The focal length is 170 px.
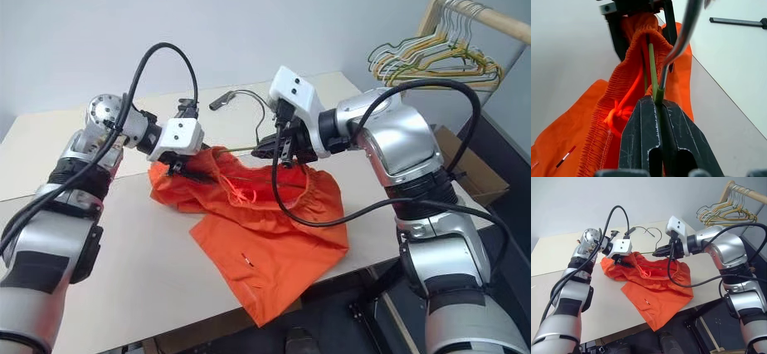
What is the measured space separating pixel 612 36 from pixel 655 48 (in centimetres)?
8.2

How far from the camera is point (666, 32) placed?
19.4 cm

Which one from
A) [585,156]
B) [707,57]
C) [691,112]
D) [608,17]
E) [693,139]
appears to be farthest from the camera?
[707,57]

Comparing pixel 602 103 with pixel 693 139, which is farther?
pixel 602 103

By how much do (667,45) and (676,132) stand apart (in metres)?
0.086

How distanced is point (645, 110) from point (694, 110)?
0.247m

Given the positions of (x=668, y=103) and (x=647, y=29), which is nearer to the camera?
(x=668, y=103)

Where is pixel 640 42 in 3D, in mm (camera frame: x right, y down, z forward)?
(-7, -38, 139)

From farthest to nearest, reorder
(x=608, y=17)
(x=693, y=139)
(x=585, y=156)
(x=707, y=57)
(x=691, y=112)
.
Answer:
(x=707, y=57) → (x=691, y=112) → (x=608, y=17) → (x=585, y=156) → (x=693, y=139)

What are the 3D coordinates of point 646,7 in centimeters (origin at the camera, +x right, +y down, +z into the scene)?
(-0.2, -8.4, 17.8)

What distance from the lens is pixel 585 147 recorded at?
12.1 cm

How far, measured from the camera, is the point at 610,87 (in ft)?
0.465

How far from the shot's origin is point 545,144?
0.778 ft

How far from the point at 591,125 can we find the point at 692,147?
0.094 meters

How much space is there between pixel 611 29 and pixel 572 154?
176 millimetres

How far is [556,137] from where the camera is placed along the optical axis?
24.3 cm

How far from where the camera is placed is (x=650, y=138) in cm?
6.1

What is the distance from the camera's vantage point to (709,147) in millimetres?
62

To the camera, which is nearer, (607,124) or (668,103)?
(668,103)

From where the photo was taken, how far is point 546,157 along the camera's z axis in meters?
0.230

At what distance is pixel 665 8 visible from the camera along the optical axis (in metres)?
0.184

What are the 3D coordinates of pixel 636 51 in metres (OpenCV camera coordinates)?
(-0.010, -0.030, 0.138)
